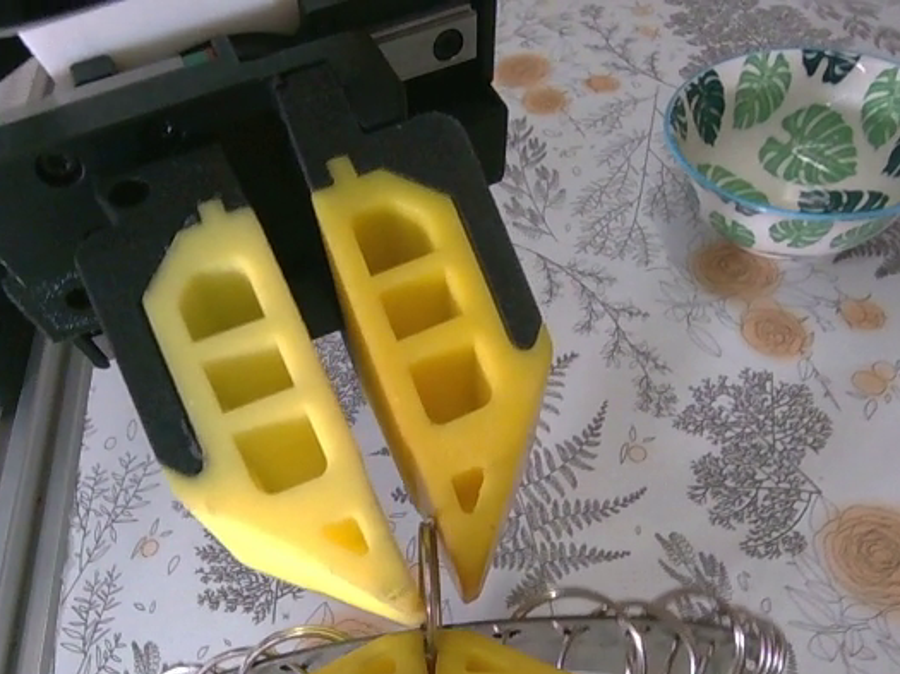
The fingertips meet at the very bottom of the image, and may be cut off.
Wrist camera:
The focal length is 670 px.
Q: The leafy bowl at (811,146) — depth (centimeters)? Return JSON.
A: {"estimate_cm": 33.2}
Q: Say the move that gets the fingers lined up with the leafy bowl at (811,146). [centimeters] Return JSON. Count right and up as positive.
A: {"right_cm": 19.7, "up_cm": 5.1}
